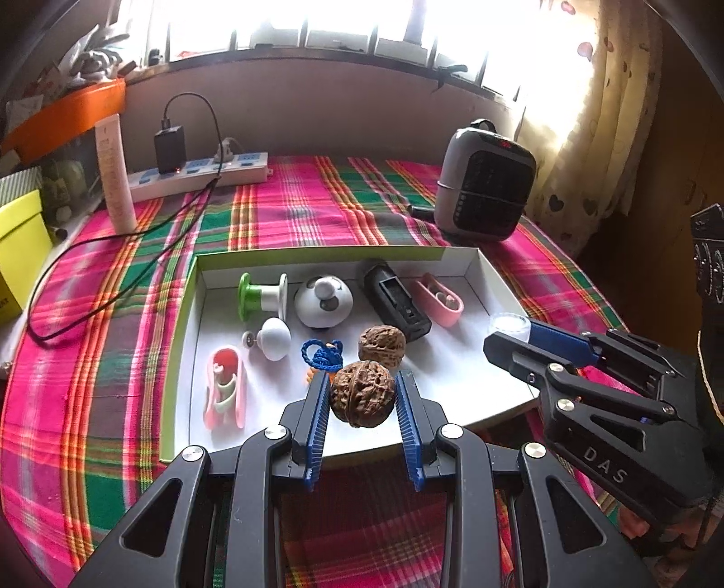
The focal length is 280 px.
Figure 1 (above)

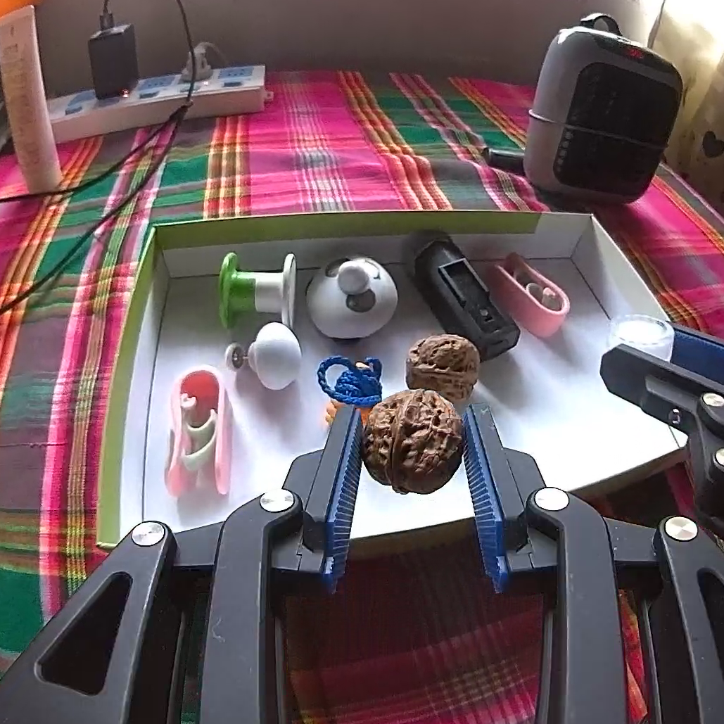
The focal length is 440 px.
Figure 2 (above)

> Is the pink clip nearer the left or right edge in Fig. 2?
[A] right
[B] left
B
